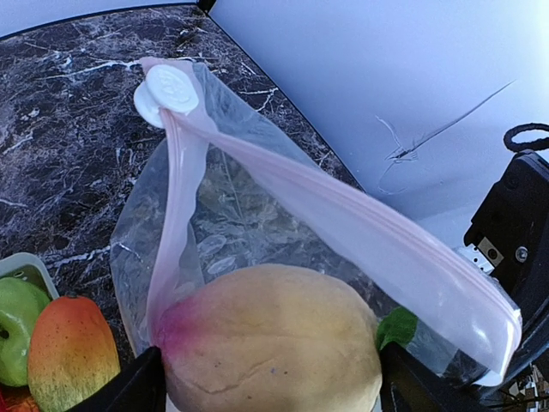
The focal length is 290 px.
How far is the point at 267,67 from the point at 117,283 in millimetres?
586

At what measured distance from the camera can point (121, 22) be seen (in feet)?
1.349

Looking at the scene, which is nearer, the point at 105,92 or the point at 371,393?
the point at 371,393

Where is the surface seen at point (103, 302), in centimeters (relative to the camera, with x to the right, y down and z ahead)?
(-16.3, 9.5, 25.2)

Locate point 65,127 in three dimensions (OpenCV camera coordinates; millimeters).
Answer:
(-247, -98, 294)

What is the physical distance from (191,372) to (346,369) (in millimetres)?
46

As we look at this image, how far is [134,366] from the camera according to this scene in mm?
75

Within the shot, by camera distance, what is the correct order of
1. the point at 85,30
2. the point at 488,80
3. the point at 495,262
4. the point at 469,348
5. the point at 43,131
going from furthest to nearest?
the point at 488,80
the point at 85,30
the point at 43,131
the point at 495,262
the point at 469,348

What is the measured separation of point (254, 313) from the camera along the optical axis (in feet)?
0.278

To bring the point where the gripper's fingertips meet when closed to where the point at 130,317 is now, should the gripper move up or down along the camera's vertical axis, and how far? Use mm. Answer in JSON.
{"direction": "down", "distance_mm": 55}

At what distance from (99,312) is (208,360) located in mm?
109

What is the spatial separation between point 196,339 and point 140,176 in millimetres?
283

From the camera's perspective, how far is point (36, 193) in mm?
247

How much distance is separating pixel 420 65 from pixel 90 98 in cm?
57.4

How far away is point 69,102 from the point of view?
0.307 m

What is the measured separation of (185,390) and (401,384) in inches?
2.60

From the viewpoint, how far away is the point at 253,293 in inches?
3.54

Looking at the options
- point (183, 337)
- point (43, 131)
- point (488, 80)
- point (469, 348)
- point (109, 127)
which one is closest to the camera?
point (469, 348)

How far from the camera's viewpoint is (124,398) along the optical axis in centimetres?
6.1

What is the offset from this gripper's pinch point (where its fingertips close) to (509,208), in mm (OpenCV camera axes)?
(104, -54, 6)

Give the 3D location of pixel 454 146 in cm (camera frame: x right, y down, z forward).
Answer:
(39.2, -12.7, 52.2)

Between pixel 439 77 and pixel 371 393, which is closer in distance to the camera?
pixel 371 393

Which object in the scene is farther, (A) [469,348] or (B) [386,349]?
(B) [386,349]

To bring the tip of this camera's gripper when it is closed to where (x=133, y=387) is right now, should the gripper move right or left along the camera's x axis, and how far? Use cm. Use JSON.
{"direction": "left", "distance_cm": 4.0}

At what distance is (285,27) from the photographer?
57.6 centimetres

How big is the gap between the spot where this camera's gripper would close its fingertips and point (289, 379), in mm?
23

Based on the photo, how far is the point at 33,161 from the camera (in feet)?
0.839
